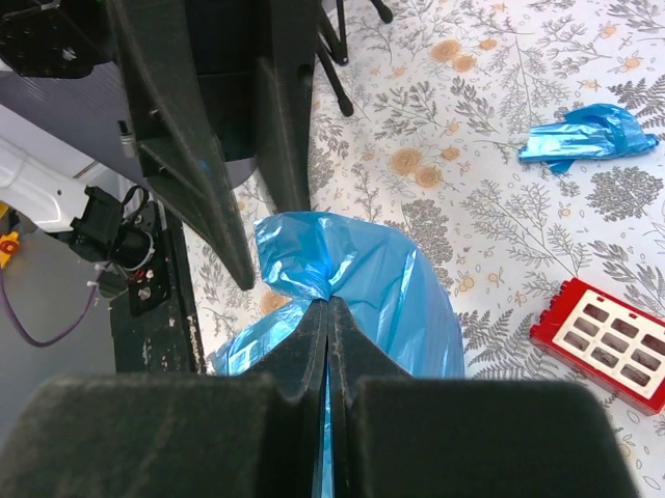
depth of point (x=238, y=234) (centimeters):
15.9
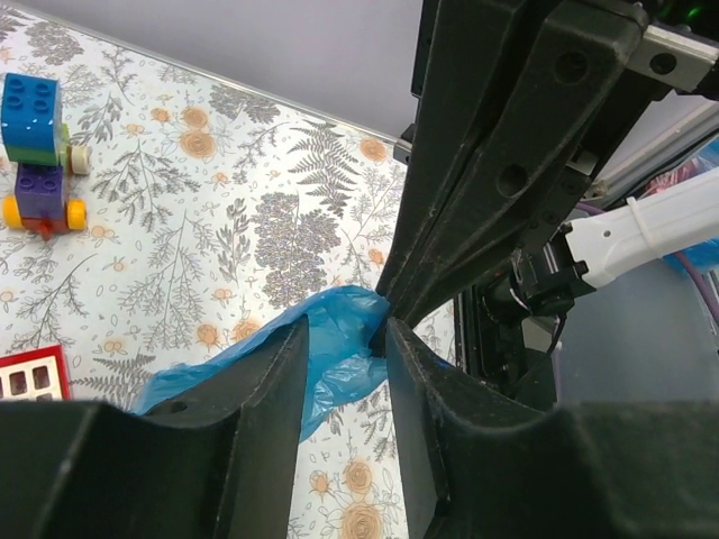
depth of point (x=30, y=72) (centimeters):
47.4
